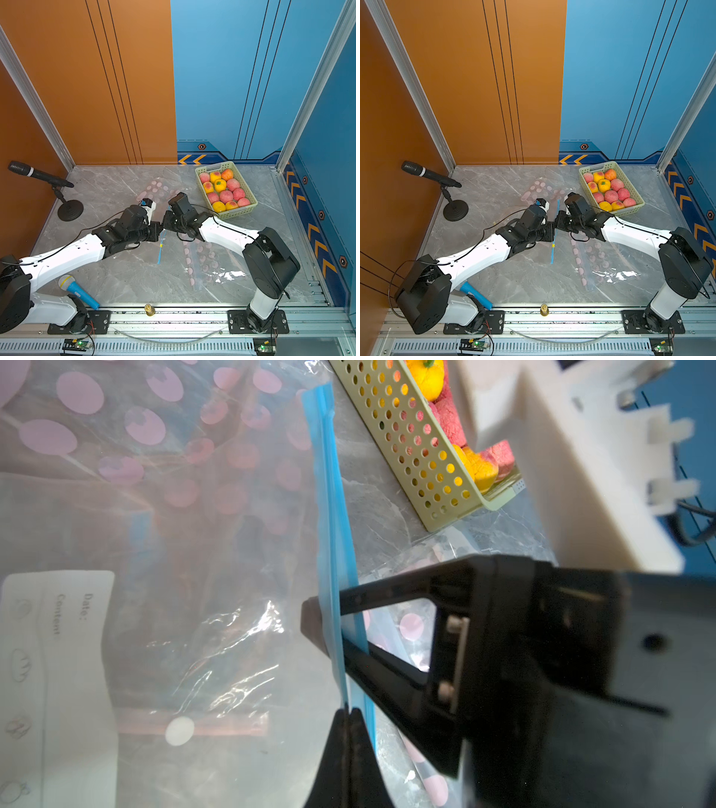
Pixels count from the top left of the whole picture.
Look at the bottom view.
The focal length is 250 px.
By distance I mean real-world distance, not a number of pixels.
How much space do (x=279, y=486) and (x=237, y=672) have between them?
16.1 centimetres

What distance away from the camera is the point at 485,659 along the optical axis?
0.069 metres

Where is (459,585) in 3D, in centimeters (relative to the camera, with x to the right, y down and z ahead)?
(3.3, 0.2, 7.5)

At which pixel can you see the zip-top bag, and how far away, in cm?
(193, 631), 18.5 cm

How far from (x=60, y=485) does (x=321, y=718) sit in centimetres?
24.5

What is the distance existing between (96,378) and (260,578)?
0.189 meters

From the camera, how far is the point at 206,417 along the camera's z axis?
8.94 inches

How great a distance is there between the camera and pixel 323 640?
0.109 m

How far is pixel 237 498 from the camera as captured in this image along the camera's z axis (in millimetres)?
222

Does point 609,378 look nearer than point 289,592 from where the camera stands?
Yes

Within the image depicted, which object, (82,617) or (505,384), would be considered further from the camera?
(82,617)

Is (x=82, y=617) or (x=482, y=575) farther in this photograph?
(x=82, y=617)

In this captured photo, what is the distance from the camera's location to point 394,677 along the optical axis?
0.323 feet

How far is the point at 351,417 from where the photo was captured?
31.3 centimetres

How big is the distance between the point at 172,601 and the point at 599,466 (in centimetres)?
23.1

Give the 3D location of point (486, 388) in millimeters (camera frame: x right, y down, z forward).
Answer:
(39, -52, 72)

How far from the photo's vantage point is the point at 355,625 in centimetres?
11.0

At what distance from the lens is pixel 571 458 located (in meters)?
0.064
